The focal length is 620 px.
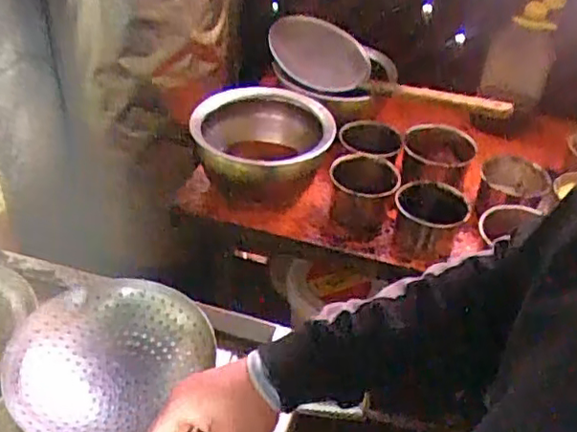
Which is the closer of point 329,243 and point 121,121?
point 329,243

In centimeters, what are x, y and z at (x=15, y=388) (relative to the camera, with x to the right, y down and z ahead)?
(-37.2, 23.6, 83.5)

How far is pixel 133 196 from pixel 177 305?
72.1 cm

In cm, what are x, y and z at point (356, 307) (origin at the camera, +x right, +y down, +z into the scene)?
(5.9, 8.0, 54.3)

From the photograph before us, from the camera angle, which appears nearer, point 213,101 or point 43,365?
point 43,365

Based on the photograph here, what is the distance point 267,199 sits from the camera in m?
1.29

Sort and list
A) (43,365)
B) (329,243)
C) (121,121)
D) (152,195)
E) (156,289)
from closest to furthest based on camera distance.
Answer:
(43,365) < (156,289) < (329,243) < (121,121) < (152,195)

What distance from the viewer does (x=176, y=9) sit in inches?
47.90

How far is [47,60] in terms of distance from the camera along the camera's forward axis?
1305mm

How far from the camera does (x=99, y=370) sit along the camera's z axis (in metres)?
0.92

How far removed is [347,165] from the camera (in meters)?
1.28

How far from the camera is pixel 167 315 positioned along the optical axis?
970 mm

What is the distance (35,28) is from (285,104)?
1.730ft

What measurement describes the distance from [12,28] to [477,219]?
1.00 m

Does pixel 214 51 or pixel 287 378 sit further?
pixel 214 51

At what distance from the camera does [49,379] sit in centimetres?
87.5

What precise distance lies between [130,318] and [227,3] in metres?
0.73

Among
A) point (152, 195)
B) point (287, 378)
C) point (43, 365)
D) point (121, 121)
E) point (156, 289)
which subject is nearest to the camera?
point (287, 378)

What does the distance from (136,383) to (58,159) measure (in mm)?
757

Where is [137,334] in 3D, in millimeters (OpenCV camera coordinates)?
(-237, 185, 963)

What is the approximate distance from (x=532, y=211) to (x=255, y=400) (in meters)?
0.94

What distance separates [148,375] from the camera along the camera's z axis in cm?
92.6

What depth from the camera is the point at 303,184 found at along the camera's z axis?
1322mm
